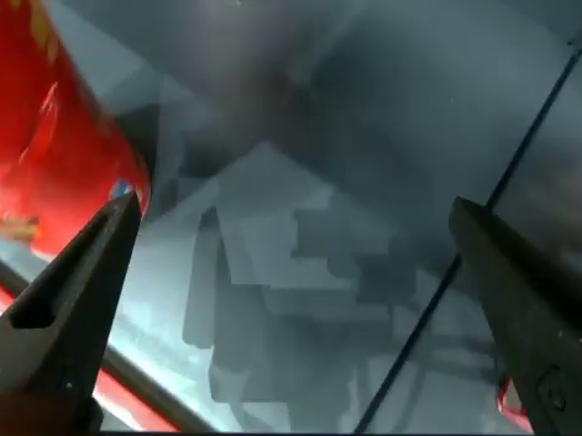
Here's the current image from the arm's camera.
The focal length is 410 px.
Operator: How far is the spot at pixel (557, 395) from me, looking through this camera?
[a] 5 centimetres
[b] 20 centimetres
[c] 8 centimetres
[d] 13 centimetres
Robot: c
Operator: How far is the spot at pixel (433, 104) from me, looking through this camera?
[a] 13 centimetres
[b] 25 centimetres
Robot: b
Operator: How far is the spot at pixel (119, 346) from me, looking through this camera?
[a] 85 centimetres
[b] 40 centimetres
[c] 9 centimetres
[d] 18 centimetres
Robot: d
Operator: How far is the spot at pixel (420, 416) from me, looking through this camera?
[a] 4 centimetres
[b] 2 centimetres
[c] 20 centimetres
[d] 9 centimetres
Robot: c
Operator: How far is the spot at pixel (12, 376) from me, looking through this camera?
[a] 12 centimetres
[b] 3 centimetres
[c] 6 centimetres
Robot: c
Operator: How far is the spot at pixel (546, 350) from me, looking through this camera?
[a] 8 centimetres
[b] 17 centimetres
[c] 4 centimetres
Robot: a
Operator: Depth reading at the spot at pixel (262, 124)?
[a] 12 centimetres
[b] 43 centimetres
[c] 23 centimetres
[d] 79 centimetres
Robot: c
